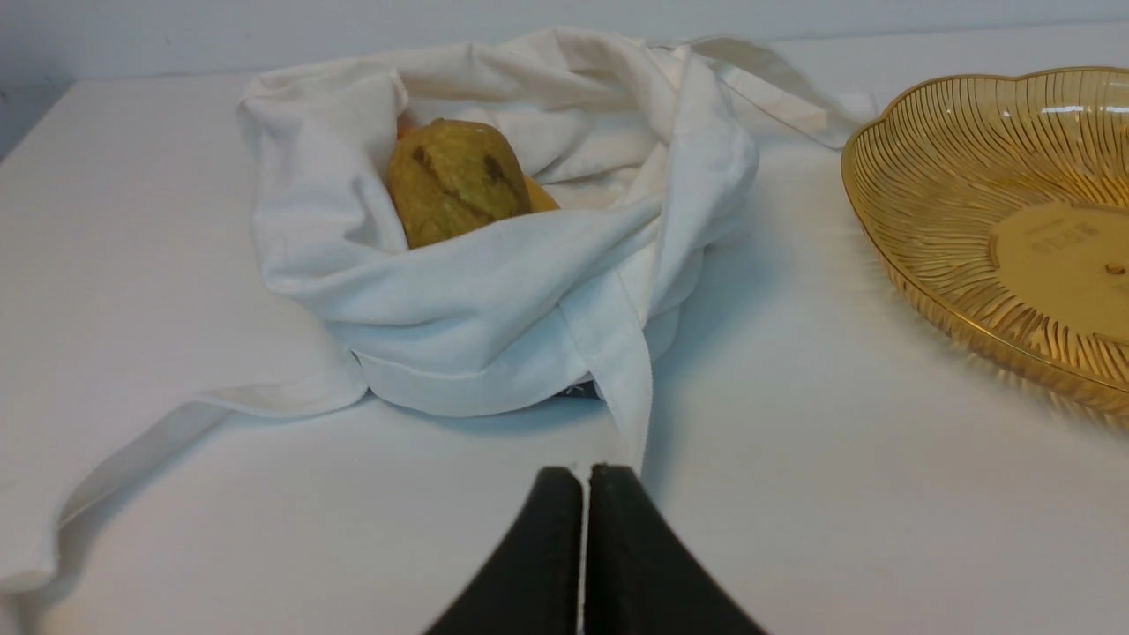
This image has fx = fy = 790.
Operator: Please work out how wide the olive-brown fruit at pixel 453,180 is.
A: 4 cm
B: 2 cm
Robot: A
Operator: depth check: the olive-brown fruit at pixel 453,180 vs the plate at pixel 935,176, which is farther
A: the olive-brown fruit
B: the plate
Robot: B
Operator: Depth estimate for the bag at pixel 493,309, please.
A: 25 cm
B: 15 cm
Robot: A
